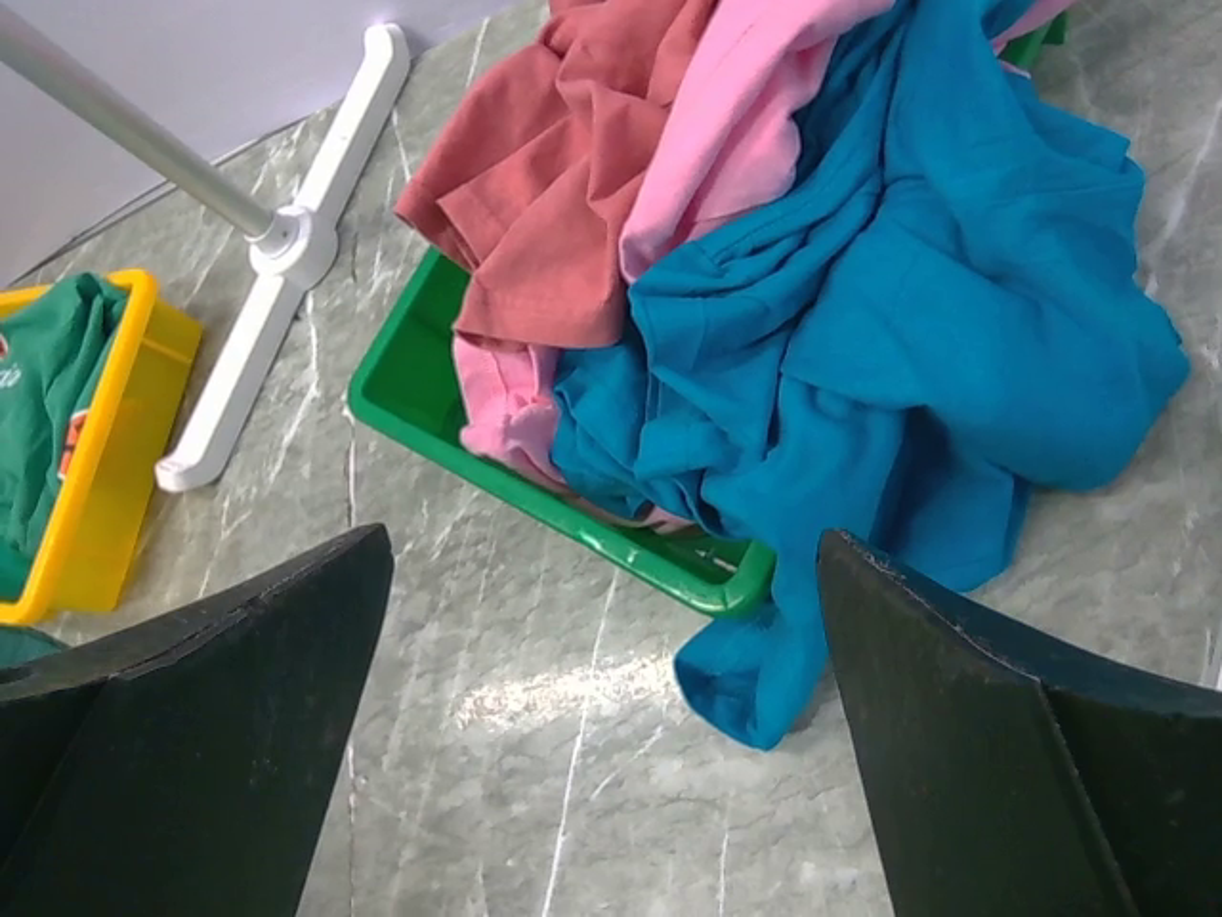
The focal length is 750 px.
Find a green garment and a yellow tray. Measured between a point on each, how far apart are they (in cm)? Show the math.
Green garment: pixel (52, 342), depth ~ 51.4 cm
Yellow tray: pixel (86, 553), depth ~ 48.2 cm
Offset in the image plane ~ 14.9 cm
Depth offset = 51.4 - 48.2 = 3.2 cm
Straight-line distance = sqrt(offset in the image plane**2 + depth offset**2) = sqrt(14.9**2 + 3.2**2) = 15.2 cm
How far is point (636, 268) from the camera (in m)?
0.306
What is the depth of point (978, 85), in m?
0.243
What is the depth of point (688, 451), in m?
0.294
